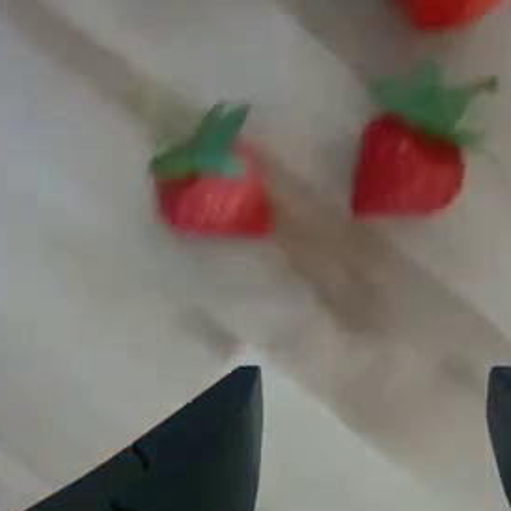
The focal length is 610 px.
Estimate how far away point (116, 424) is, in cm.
21.4
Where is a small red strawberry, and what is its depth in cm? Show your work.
Location: (213, 204)
Edges: (196, 130), (220, 235)
Size in pixels = √((220 − 196)² + (235 − 130)²) = 108 px
Real size ≈ 3.1 cm
Distance from the camera = focal length × real size ÷ size in pixels = 610 × 3.1 ÷ 108 = 17.5 cm
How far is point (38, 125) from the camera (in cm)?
19.3
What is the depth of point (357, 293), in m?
0.202
